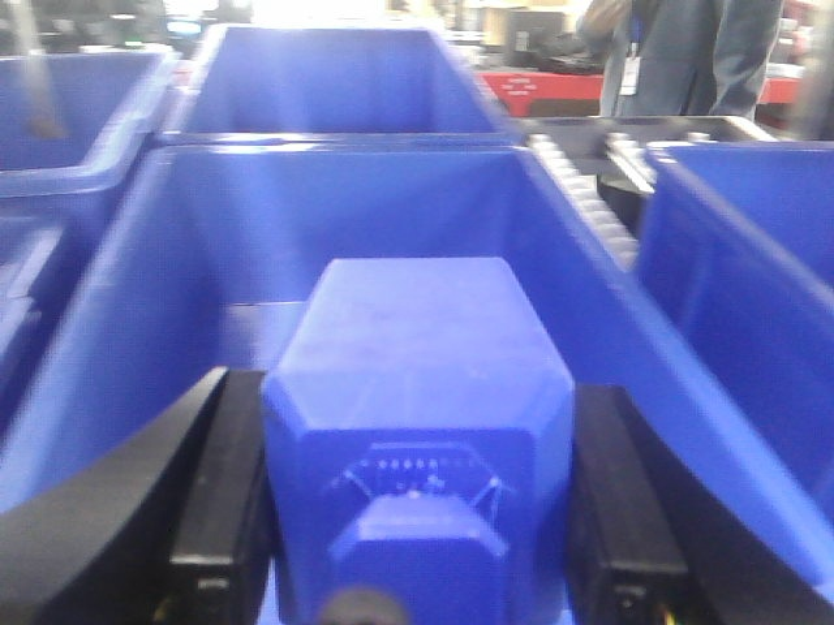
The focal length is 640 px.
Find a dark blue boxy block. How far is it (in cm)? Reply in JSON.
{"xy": [420, 392], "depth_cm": 8.4}
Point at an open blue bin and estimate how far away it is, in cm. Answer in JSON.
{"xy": [196, 261], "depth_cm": 59.3}
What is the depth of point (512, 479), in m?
0.08
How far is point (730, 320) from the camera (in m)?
0.52
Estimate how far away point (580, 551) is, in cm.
8.3
